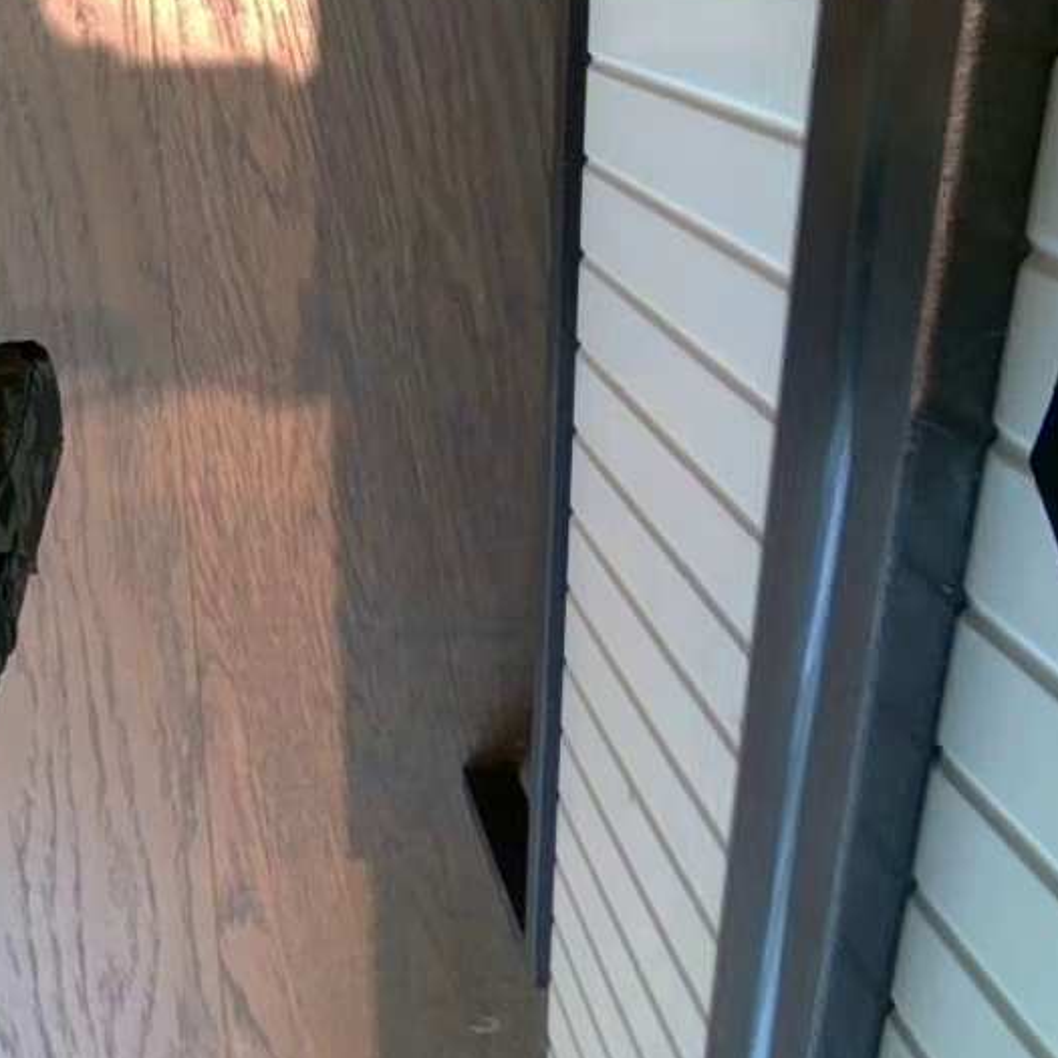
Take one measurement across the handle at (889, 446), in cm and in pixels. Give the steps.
True span ≈ 2.5 cm
Endpoints: (775, 434), (983, 457)
Span in the image = √((983 − 775)² + (457 − 434)²) = 209 px
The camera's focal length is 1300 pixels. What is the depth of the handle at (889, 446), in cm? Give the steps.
Distance = focal length × true span ÷ span in the image = 1300 × 2.5 ÷ 209 = 15.6 cm
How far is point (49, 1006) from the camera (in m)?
0.49
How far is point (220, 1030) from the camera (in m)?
0.52
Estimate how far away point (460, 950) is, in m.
0.53
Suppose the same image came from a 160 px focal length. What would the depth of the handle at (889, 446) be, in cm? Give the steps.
Distance = focal length × true span ÷ span in the image = 160 × 2.5 ÷ 209 = 1.9 cm
